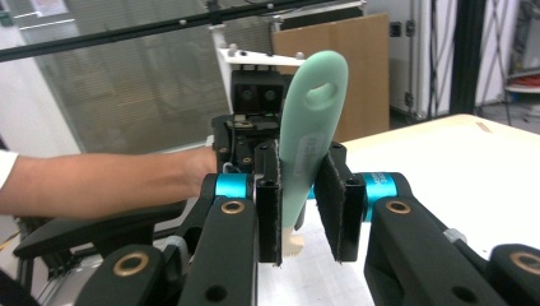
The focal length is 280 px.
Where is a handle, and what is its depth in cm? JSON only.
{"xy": [312, 147], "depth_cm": 9.4}
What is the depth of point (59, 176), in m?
0.360
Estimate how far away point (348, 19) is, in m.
1.772
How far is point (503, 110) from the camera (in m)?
2.325
